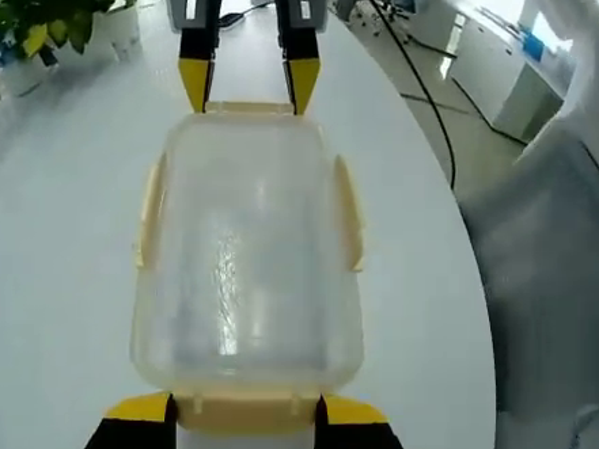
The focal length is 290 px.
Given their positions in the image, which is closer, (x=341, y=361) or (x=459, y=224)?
(x=341, y=361)

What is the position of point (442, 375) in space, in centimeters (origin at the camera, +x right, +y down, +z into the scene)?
(12.8, 12.0, 19.9)

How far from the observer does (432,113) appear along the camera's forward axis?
180.8cm

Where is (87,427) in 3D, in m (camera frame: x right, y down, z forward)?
(-0.160, 0.157, 0.135)

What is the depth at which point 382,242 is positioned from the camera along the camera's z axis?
0.258 m

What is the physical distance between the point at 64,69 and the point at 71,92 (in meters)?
0.154

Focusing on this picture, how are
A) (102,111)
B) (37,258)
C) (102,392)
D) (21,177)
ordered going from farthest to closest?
1. (102,111)
2. (21,177)
3. (37,258)
4. (102,392)

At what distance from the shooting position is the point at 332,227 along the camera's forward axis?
0.701 feet

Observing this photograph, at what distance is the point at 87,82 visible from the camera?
39.1 centimetres

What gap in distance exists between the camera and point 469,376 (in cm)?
20.0

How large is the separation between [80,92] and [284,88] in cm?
36.7

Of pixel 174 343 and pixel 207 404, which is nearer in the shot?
pixel 207 404

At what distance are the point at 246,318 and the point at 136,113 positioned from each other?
1.076 feet

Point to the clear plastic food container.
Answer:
[245, 252]

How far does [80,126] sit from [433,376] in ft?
1.719

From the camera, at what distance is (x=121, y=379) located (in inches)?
6.48

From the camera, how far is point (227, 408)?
95 millimetres

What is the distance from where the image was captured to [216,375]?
15.3cm

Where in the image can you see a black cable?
[419, 76]

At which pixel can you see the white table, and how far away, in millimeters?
[21, 293], 180 millimeters
